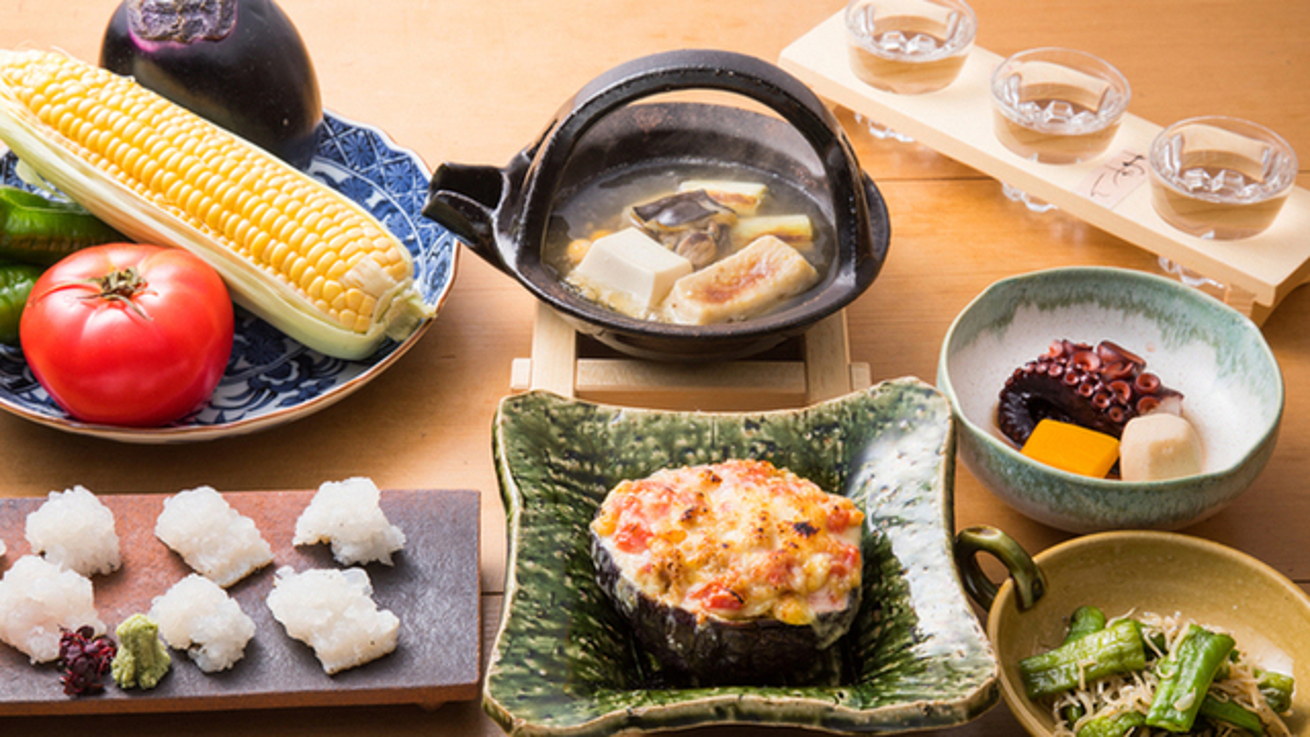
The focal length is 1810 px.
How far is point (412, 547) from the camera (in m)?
0.642
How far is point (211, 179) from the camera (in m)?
0.734
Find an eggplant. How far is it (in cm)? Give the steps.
Location: (721, 635)
Endpoints: (600, 588), (825, 664)
Apparent span = √((825 − 600)² + (664 − 588)²) = 237 px
True span ≈ 7.6 cm
Depth = focal length × true span / apparent span = 1810 × 7.6 / 237 = 58.0 cm
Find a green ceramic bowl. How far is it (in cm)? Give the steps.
Location: (1171, 355)
Endpoints: (938, 363), (1278, 416)
Apparent span = √((1278 − 938)² + (416 − 363)²) = 344 px
True span ≈ 13.3 cm
Depth = focal length × true span / apparent span = 1810 × 13.3 / 344 = 70.0 cm
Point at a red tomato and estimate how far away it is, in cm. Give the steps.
Location: (127, 334)
Endpoints: (21, 336), (232, 328)
Apparent span = √((232 − 21)² + (336 − 328)²) = 211 px
True span ≈ 7.9 cm
Depth = focal length × true span / apparent span = 1810 × 7.9 / 211 = 67.8 cm
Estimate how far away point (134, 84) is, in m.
0.769
